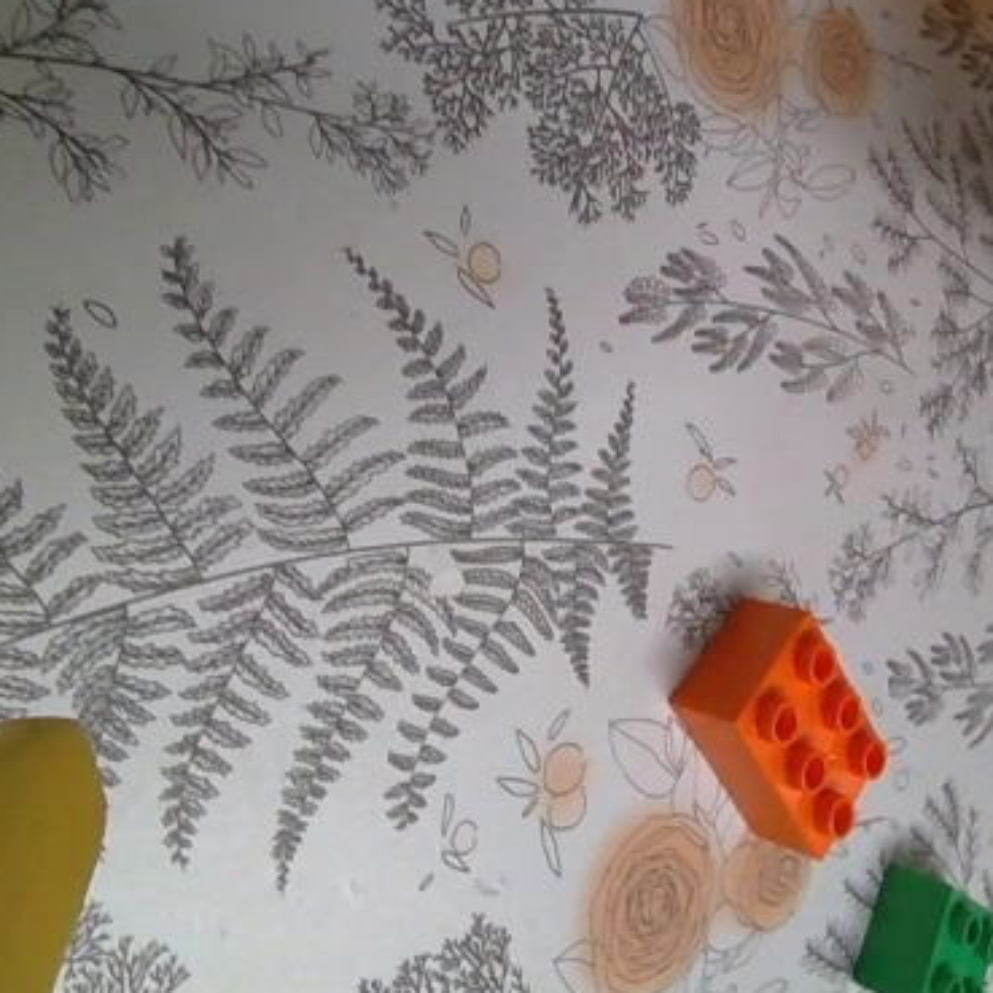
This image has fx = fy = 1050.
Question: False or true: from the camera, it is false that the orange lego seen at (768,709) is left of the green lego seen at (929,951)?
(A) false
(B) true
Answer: (A)

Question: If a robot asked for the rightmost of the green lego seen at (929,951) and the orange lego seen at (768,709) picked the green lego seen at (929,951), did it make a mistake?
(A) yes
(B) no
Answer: (B)

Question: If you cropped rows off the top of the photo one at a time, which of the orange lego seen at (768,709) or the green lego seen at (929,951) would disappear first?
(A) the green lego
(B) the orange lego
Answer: (B)

